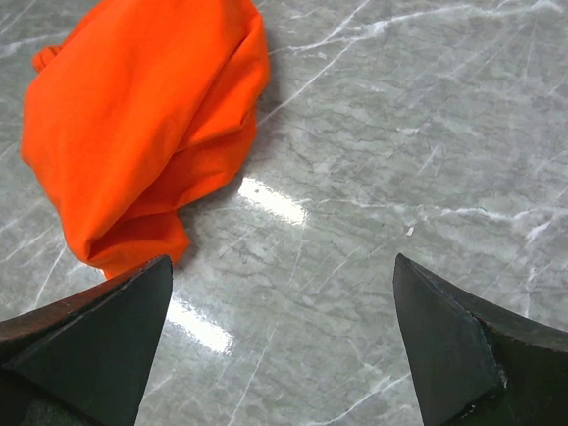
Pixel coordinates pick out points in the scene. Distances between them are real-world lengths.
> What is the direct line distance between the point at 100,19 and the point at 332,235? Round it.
About 0.25 metres
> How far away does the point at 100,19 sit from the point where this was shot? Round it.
About 0.31 metres
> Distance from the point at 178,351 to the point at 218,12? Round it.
About 0.27 metres
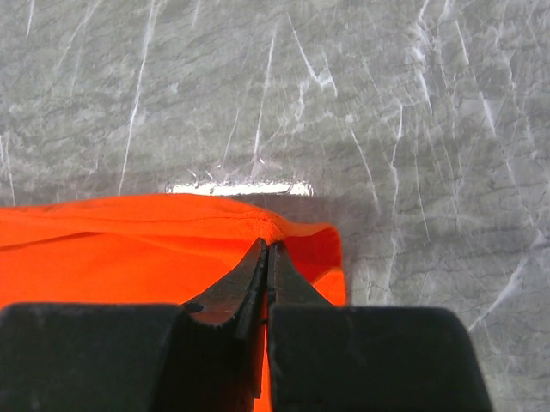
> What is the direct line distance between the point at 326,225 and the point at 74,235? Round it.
About 0.22 metres
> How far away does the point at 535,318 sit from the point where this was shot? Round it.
About 0.18 metres
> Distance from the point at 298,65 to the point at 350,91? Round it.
About 0.04 metres
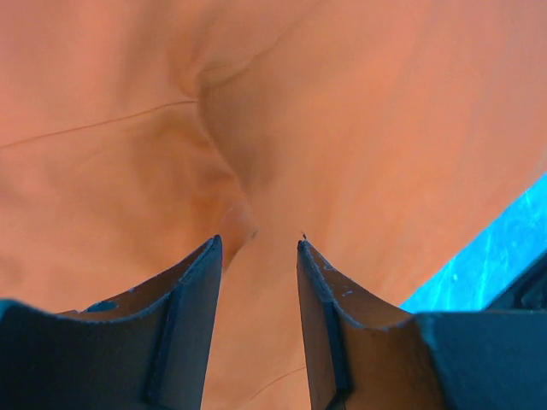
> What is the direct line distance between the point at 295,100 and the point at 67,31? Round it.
About 0.12 metres
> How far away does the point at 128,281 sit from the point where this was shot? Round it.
About 0.19 metres
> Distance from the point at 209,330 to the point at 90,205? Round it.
About 0.09 metres
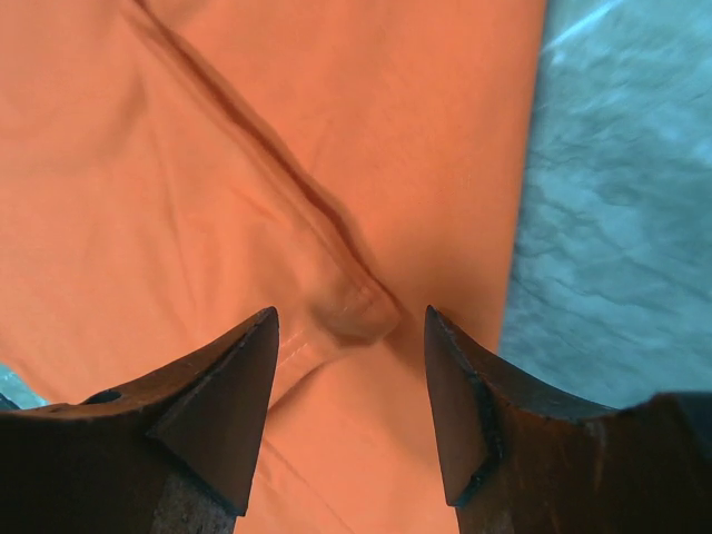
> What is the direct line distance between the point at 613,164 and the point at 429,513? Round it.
About 0.18 metres
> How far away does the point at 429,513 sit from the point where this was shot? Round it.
About 0.21 metres
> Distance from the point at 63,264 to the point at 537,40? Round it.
About 0.23 metres
